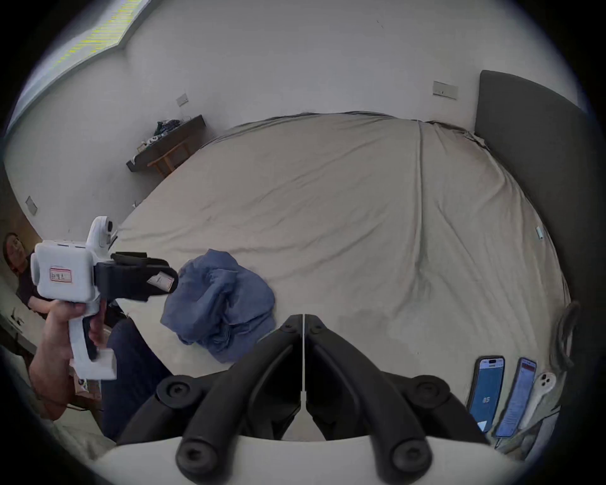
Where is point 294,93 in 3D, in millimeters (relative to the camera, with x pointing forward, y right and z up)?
(999, -64, 1074)

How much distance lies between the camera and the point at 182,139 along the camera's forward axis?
3.896 feet

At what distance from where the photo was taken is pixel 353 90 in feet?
2.855

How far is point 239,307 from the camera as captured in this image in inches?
10.67

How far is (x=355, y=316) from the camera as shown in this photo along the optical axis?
10.32 inches

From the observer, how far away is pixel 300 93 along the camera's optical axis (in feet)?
3.250

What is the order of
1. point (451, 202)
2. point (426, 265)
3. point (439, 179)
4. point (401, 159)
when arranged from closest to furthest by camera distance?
point (426, 265) → point (451, 202) → point (439, 179) → point (401, 159)

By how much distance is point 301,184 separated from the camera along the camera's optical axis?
50.8cm

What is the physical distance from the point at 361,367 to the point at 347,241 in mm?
309

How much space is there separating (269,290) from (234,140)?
1.104m

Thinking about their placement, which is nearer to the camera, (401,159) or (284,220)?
(284,220)

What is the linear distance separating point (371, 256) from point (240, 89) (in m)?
1.564

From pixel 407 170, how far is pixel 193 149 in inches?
76.58

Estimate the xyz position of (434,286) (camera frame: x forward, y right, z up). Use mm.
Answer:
(258, 234, -78)

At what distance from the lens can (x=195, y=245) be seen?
426mm

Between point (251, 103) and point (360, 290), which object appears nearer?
point (360, 290)

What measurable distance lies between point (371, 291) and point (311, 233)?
0.579 feet

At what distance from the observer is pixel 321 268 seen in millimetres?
327

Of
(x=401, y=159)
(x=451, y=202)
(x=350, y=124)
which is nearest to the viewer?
(x=451, y=202)

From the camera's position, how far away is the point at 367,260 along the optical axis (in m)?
0.319

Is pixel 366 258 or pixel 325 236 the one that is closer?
pixel 366 258

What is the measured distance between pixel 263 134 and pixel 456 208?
1.060 meters

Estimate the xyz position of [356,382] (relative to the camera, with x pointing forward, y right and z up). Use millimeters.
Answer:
(49, 19, -49)
